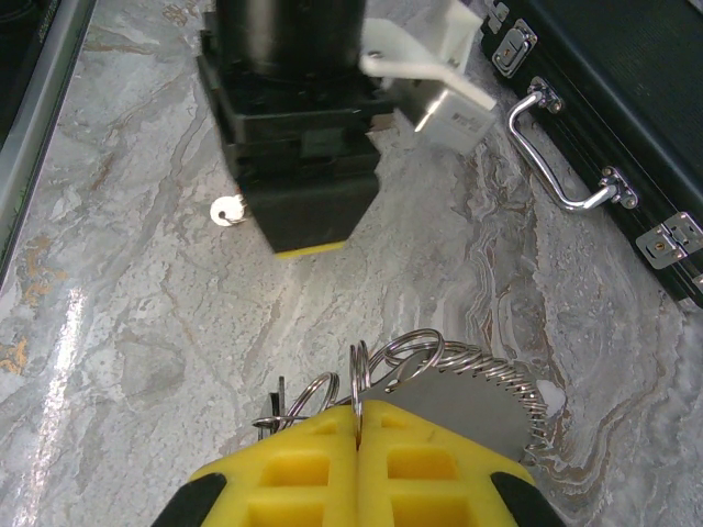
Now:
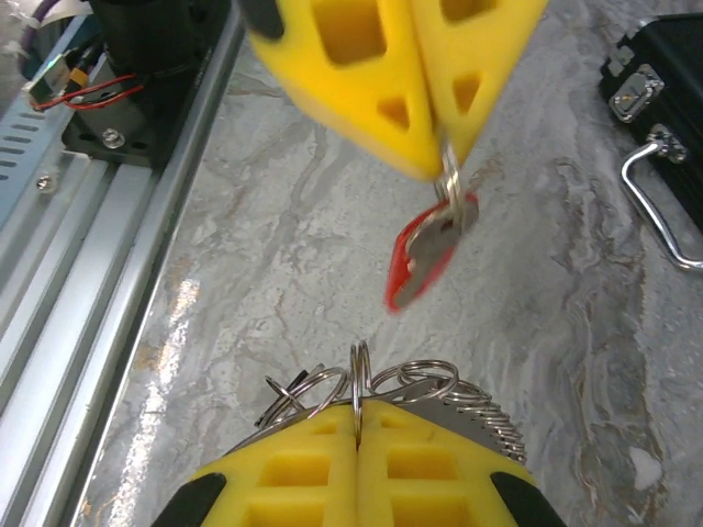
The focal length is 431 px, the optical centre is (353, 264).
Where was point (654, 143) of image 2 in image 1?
[533, 95]
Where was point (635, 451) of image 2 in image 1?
[541, 383]
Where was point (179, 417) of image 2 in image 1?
[48, 423]
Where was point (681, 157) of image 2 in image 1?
[558, 107]
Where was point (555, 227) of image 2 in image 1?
[452, 179]
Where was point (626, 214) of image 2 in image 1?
[516, 164]
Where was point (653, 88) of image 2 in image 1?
[528, 42]
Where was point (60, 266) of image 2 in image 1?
out of view
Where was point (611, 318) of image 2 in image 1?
[510, 262]
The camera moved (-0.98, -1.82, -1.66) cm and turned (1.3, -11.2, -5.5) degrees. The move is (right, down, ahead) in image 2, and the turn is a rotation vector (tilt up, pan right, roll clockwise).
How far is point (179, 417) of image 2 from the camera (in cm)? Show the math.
In image 1: (48, 423)
Lens distortion: small
With the camera's turn undone = (48, 423) rotated by (-1.3, 11.2, 5.5) degrees = (146, 393)
Shift in x = 146 - 179 = -33 px
Pixels from centre = 146 - 353 = -207 px
Depth = (focal length * move right - pixels from centre * move ahead) / shift = (431 * (-0.98) - (-207) * (-1.66)) / (-33) = (-422.38 - 343.62) / (-33) = -766 / (-33) = 23.2 cm
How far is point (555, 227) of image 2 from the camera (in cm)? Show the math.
In image 1: (452, 179)
Lens distortion: small
With the camera's turn undone = (452, 179) rotated by (-1.3, 11.2, 5.5) degrees = (553, 198)
Shift in y = 198 - 227 = -29 px
Pixels from centre = 198 - 264 = -66 px
Depth = (focal length * move down - pixels from centre * move ahead) / shift = (431 * (-1.82) - (-66) * (-1.66)) / (-29) = (-784.42 - 109.56) / (-29) = -893.98 / (-29) = 30.8 cm
